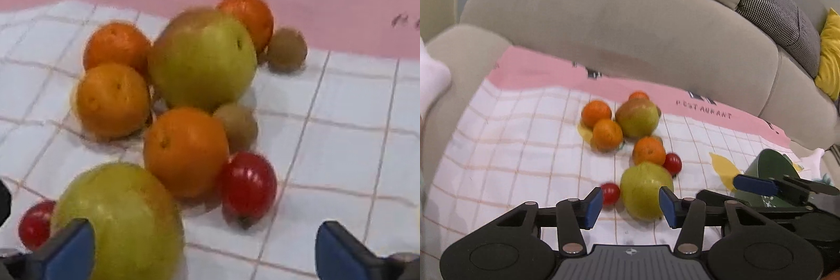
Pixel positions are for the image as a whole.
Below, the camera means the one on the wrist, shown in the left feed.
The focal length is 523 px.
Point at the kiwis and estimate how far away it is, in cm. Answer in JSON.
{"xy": [287, 51], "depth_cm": 34.0}
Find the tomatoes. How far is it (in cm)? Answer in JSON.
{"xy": [249, 184], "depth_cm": 25.7}
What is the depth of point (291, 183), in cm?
28.0
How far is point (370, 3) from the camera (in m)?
0.39
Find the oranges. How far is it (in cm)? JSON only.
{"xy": [112, 101], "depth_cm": 30.3}
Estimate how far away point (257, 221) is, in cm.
26.7
